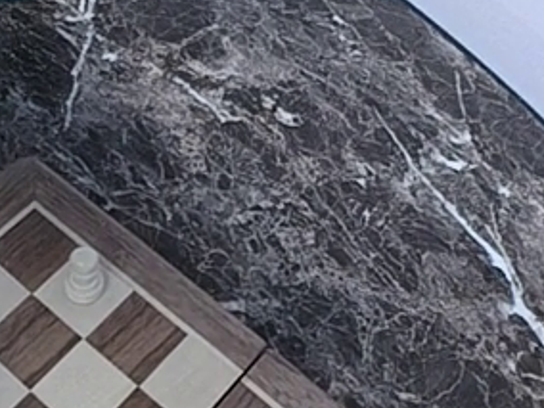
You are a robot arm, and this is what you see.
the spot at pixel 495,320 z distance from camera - 35cm
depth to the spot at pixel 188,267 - 31cm
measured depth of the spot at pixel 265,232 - 33cm
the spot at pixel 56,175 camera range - 29cm
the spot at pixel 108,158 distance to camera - 34cm
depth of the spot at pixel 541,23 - 45cm
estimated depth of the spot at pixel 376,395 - 30cm
